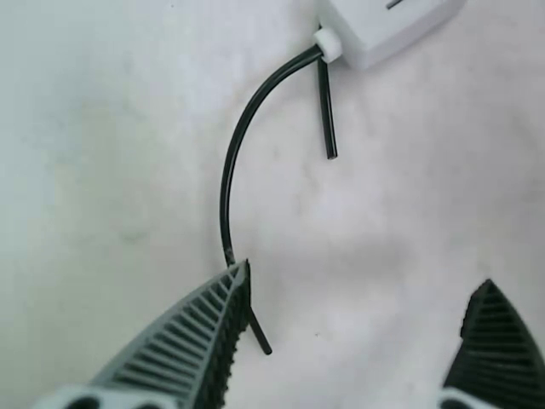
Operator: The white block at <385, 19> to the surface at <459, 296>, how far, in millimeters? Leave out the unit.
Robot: 98
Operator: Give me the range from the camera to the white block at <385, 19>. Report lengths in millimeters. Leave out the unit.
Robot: 126
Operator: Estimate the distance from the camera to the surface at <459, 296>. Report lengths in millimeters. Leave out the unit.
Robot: 136
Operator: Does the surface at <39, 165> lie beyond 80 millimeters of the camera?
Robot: yes
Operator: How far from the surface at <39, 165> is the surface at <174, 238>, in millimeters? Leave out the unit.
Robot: 74
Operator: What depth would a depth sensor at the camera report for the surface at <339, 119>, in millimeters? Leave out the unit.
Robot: 148
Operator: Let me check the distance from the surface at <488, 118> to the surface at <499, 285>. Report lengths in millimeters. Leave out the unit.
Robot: 59
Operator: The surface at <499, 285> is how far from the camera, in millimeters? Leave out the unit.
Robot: 134
